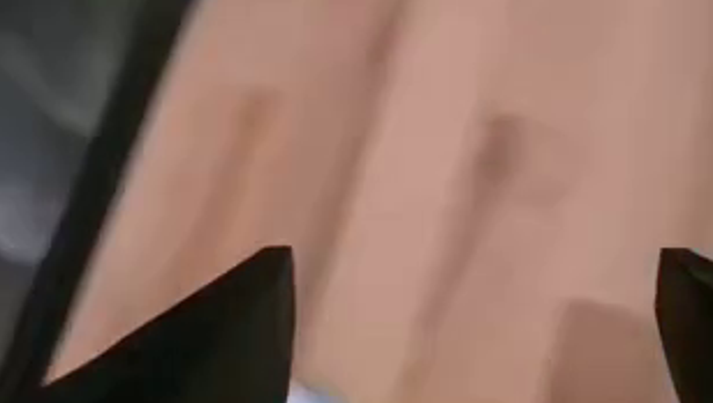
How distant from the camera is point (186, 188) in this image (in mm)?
297

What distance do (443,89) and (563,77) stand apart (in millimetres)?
46

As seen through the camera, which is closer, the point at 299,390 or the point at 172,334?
the point at 172,334

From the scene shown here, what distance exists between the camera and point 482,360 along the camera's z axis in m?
0.258

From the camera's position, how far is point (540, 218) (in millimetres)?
267

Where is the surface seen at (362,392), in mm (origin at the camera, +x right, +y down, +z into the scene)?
(3, 65, 263)

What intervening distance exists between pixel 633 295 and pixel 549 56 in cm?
9.5

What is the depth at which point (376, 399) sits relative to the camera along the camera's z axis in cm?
26.1

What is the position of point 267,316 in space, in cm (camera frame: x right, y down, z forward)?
(-1.0, 1.3, 9.0)

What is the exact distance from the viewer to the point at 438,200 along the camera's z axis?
27.6cm

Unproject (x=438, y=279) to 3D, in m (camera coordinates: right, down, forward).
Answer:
(0.030, 0.027, 0.268)

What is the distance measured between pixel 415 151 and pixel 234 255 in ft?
0.256

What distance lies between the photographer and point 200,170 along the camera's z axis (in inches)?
11.72

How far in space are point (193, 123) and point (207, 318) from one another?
230 millimetres

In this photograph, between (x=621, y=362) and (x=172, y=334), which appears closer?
(x=172, y=334)

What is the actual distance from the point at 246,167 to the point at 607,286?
5.56 inches

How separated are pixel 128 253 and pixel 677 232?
0.203 m

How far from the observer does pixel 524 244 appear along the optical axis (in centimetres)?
26.6

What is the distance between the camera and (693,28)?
0.276 m

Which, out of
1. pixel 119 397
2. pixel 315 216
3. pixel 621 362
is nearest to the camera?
pixel 119 397

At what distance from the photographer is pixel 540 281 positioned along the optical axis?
0.262 meters

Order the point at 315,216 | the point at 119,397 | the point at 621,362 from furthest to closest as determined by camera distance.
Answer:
1. the point at 315,216
2. the point at 621,362
3. the point at 119,397

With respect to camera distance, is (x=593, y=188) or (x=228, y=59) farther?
(x=228, y=59)
